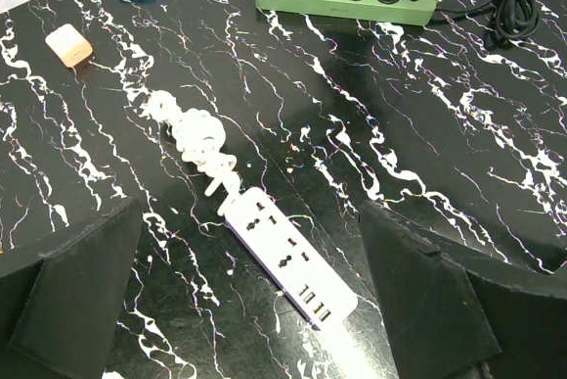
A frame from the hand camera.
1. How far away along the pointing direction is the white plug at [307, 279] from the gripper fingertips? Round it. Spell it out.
eight centimetres
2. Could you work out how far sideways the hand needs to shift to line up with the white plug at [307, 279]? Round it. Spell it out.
five centimetres to the right
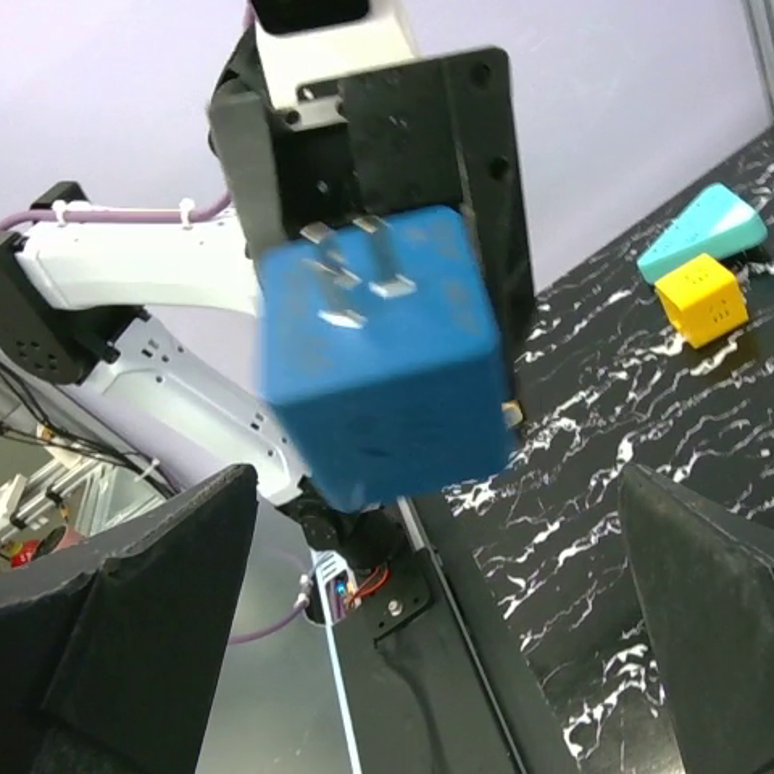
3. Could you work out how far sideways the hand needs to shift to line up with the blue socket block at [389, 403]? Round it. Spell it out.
one centimetre to the left
